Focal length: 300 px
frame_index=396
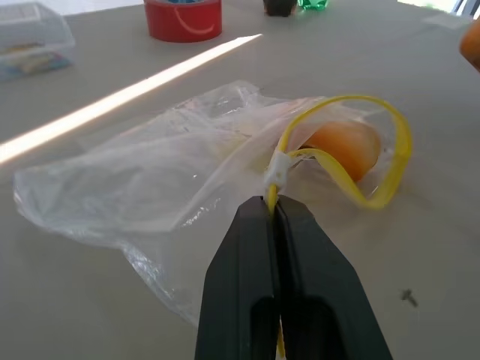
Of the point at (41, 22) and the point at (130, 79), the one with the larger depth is the point at (41, 22).
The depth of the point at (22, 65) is 31.6 cm.
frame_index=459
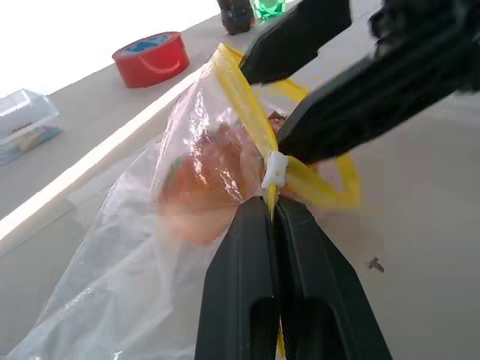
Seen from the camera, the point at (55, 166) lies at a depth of 31.6 cm.
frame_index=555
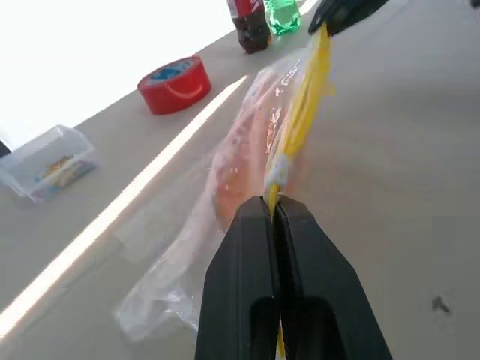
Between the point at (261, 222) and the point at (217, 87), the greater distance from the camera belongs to the point at (217, 87).
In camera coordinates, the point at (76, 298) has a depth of 22.7 cm.
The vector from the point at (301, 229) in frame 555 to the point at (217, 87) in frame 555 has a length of 44.1 cm.
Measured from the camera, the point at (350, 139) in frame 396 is 18.1 cm away.
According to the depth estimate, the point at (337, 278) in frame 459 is 6.2 cm from the camera.
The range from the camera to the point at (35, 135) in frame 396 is 24.3 cm.
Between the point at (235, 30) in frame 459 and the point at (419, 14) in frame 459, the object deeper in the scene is the point at (235, 30) in frame 459.
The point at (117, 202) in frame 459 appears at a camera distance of 21.9 cm.
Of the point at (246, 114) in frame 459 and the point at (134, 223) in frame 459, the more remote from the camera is the point at (134, 223) in frame 459.
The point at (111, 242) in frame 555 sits 26.5 cm from the camera.
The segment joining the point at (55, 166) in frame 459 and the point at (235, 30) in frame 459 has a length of 38.7 cm.
